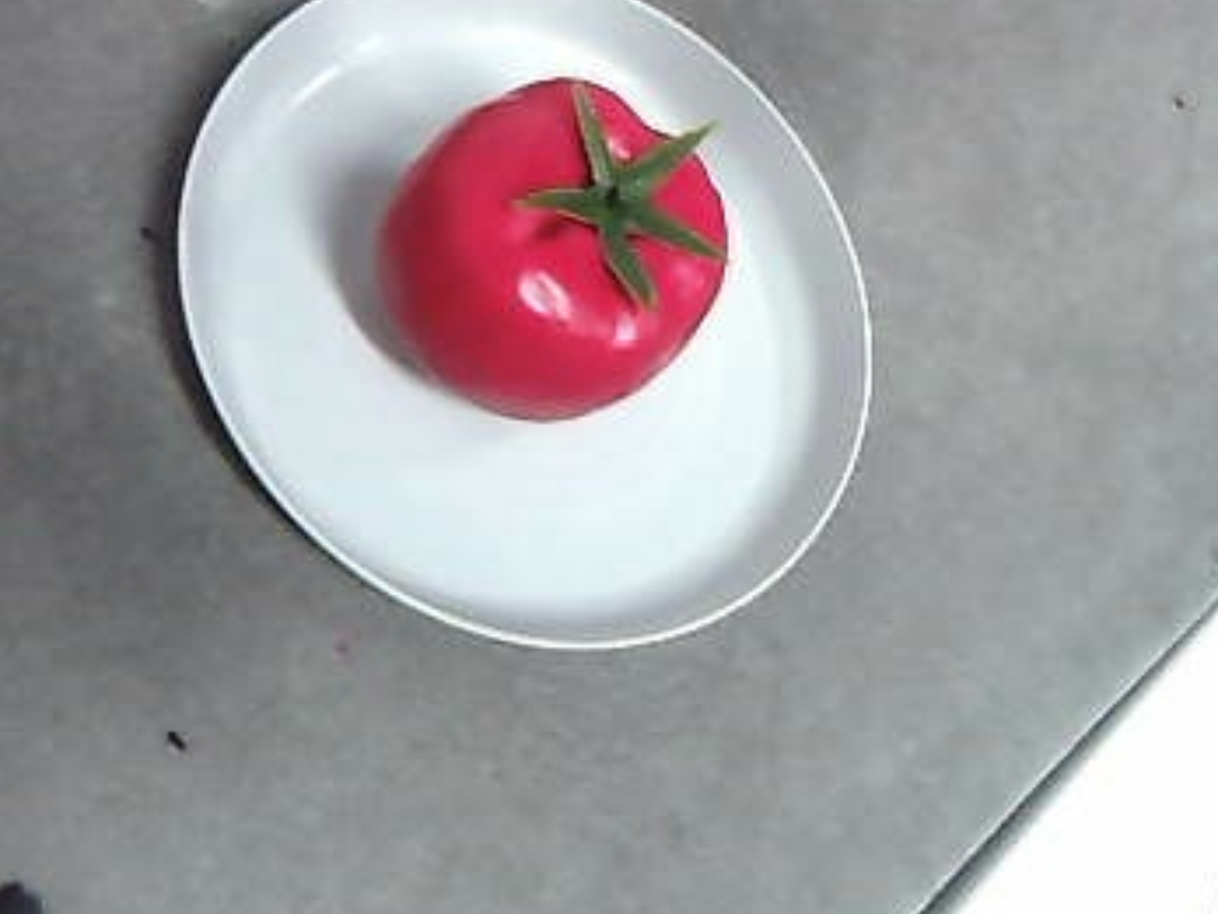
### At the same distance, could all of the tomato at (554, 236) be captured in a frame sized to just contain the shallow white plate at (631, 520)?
Yes.

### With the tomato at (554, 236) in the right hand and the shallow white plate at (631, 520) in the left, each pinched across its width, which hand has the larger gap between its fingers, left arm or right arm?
Left arm.

